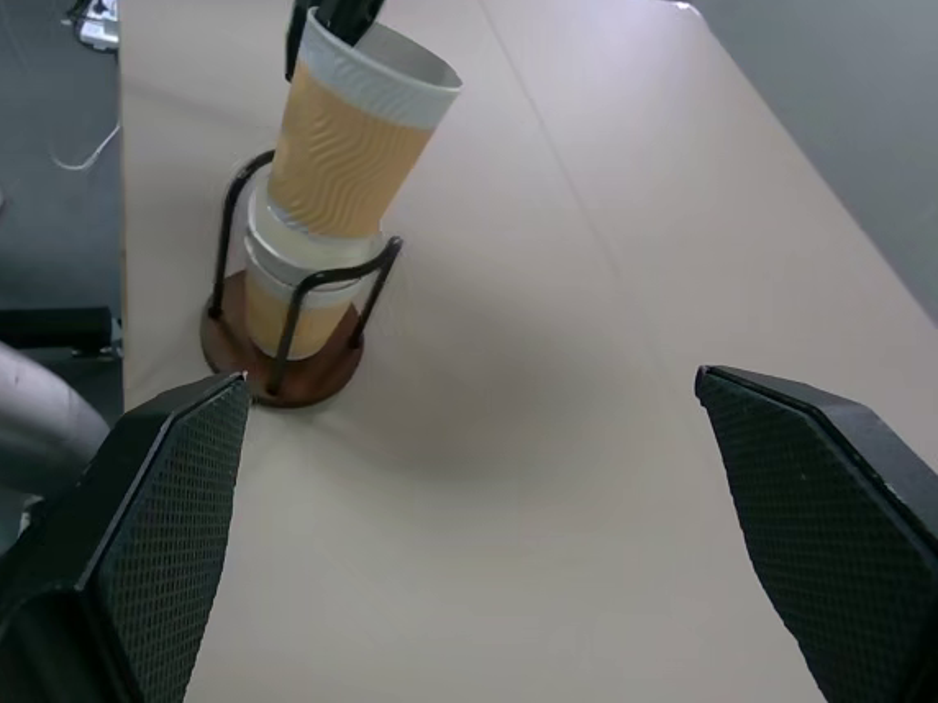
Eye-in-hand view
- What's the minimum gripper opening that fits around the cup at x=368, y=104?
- 6.1 centimetres.
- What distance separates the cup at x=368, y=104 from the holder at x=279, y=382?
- 17.8 centimetres.
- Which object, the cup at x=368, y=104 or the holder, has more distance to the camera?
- The holder.
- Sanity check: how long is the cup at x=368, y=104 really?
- 9.5 centimetres.
